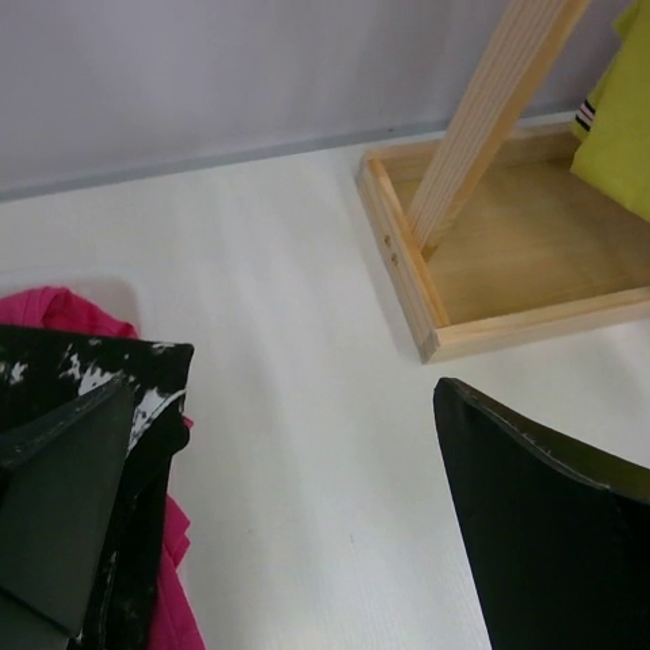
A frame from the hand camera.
**Question:** Fingertips to the red cloth at pixel 49,308: how far? (in m) Digits only.
**Answer:** 0.306

